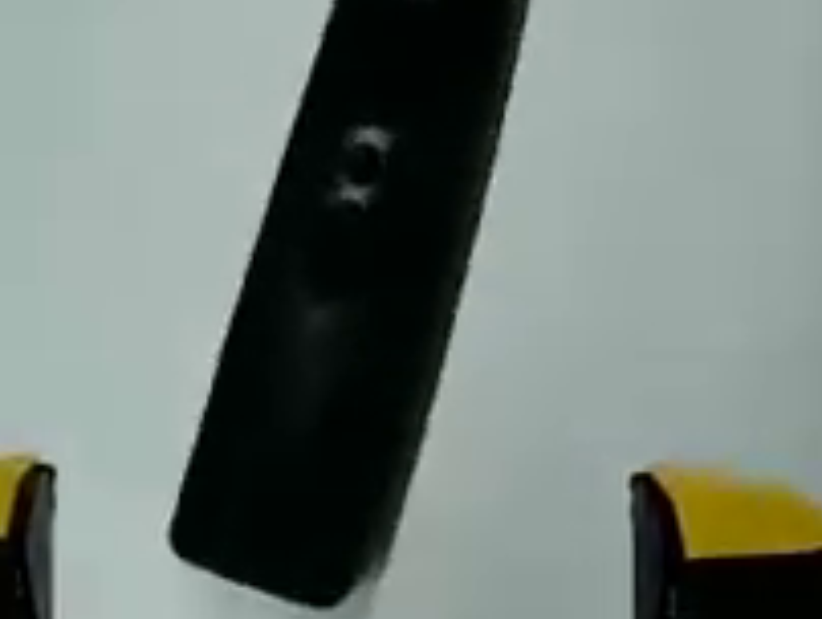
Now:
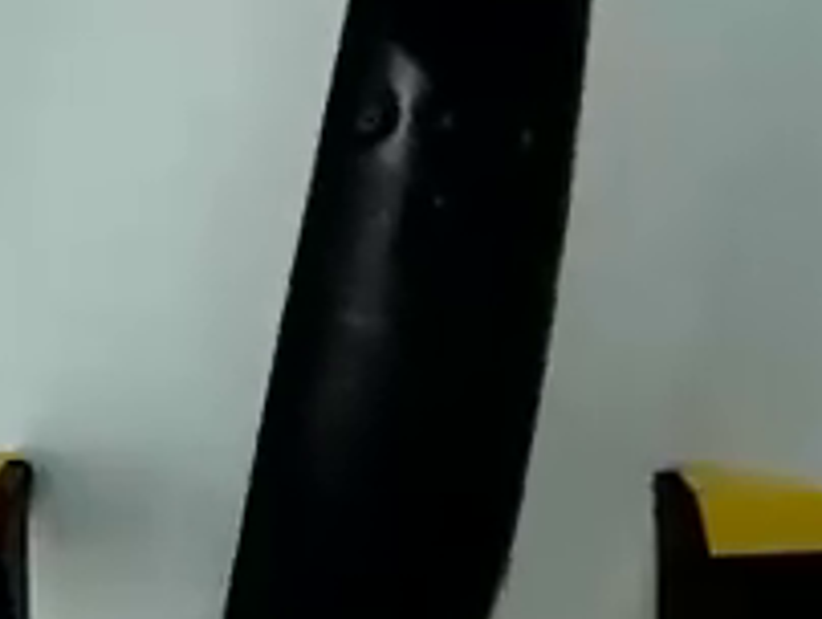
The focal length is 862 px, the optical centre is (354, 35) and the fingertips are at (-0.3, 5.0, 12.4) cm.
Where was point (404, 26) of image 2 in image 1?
[380, 97]
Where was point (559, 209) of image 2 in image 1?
[462, 244]
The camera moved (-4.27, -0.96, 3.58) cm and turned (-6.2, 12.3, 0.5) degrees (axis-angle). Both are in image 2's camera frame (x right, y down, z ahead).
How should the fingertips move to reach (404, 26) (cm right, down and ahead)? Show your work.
In image 1: (380, 97)
Lens distortion: small
Corrected for the turn = (380, 97) rotated by (6.2, -12.3, -0.5) degrees = (193, 4)
Parallax in x = 193 − 404 = -211 px
Pixels from centre = 193 − 354 = -161 px
Depth = (focal length × move right − pixels from centre × move ahead) / parallax = (862 × (-4.27) − (-161) × 3.58) / (-211) = (-3680.74 − (-576.38)) / (-211) = -3104.36 / (-211) = 14.7 cm
Right of the camera = (x − centre x) × depth / focal length = (404 − 354) × 14.7 / 862 = 0.9 cm
Down from the camera = (y − centre y) × depth / focal length = (26 − 35) × 14.7 / 862 = -0.2 cm
Offset = (right, down, depth) − fingertips = (0.9, -0.2, 14.7) − (-0.3, 5.0, 12.4) = (1.2, -5.2, 2.3) cm
Is that point where the fingertips would close? no
